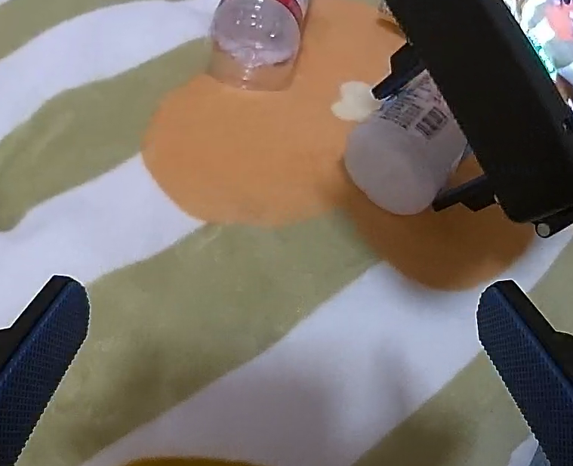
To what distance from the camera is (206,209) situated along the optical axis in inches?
9.52

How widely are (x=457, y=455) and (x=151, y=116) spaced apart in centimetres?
25.2

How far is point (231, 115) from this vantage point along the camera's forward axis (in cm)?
27.9

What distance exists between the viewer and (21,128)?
249 millimetres

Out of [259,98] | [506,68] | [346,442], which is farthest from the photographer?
[259,98]

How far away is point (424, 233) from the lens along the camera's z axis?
0.25 metres

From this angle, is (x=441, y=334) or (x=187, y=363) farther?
(x=441, y=334)

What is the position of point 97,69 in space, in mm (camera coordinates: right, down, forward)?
(-127, -105, 279)

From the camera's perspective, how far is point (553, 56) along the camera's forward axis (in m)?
0.10

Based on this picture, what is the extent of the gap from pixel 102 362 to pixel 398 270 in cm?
15.1

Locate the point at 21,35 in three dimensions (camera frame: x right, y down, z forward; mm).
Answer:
(-197, -138, 281)

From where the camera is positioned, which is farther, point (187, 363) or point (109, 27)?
point (109, 27)

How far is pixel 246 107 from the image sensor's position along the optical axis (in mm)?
283

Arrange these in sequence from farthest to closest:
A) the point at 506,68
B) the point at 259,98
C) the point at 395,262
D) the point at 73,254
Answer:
the point at 259,98 → the point at 395,262 → the point at 73,254 → the point at 506,68

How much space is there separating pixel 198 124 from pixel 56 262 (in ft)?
0.39

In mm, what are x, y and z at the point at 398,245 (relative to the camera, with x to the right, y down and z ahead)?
(59, 8, 243)

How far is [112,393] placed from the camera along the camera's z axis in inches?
7.40

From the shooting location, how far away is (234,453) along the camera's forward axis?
18.4 cm

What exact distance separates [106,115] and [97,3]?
120 millimetres

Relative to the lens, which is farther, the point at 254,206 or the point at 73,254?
the point at 254,206

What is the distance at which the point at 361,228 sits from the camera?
0.808ft

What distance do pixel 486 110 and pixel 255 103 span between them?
19.6cm
